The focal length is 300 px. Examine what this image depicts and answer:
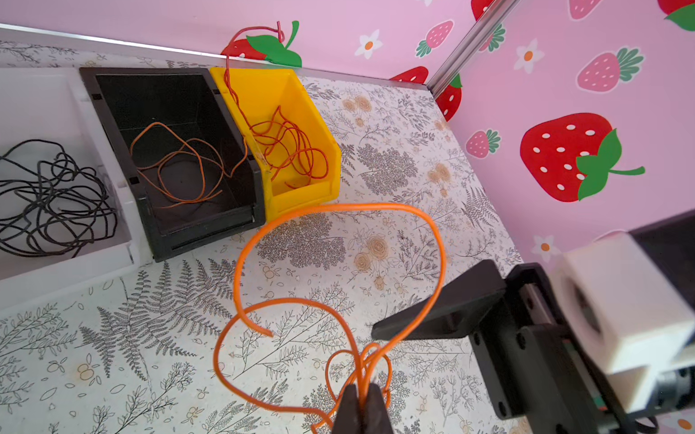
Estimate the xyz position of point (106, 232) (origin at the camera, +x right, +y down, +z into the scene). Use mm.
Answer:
(-240, 15, 316)

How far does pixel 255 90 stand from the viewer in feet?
1.423

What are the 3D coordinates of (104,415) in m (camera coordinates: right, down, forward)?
(-0.208, 0.159, 0.266)

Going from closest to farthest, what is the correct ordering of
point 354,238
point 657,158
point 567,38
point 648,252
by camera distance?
point 648,252, point 354,238, point 657,158, point 567,38

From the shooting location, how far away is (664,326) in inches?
3.02

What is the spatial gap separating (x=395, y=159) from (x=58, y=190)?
1.593 feet

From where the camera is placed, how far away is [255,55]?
556 millimetres

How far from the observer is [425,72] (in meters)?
0.796

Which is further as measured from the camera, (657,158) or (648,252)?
(657,158)

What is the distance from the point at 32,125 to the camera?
0.312 meters

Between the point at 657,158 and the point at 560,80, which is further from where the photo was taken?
the point at 560,80

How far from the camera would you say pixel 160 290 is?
325mm

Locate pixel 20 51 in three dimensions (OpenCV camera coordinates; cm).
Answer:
(-36.8, -17.6, 36.8)

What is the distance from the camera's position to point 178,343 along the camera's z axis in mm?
312

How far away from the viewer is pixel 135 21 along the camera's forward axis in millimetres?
441

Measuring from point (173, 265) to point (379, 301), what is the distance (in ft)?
0.873

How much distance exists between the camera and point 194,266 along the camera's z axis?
0.350m

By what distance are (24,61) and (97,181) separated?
0.166m

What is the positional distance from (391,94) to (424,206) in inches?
10.73

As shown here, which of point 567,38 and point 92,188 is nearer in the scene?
point 92,188

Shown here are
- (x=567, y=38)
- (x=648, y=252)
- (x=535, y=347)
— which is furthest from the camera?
(x=567, y=38)

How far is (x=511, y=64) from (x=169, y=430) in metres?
0.847

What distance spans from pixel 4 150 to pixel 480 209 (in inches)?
28.63
